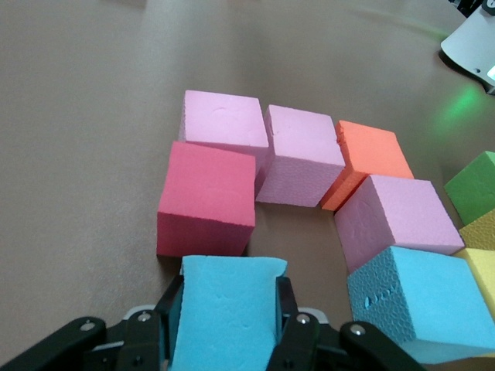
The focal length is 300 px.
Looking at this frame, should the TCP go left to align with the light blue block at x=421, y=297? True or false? false
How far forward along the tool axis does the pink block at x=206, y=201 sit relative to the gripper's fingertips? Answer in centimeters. The forward offset of the pink block at x=206, y=201 from the gripper's fingertips along the gripper's axis is 2.5 centimeters.
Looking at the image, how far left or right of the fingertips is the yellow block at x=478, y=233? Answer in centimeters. The horizontal offset in the image from the tool tip to the yellow block at x=478, y=233 is 23.7 centimeters right.
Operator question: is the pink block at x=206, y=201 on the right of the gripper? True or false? false
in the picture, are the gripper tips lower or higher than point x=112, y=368 In the picture, the gripper tips appear higher than point x=112, y=368.
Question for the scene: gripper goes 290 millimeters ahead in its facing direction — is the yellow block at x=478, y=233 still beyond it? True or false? false
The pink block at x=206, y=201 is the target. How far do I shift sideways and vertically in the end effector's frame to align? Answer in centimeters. The sideways and vertical offset from the gripper's axis to the pink block at x=206, y=201 is 1.6 centimeters left and 5.3 centimeters up.
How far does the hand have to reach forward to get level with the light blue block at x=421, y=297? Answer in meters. Along where the gripper points, the separation between its tips and the light blue block at x=421, y=297 is 0.018 meters.
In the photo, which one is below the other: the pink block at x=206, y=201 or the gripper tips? The gripper tips appear below the pink block at x=206, y=201 in the photo.
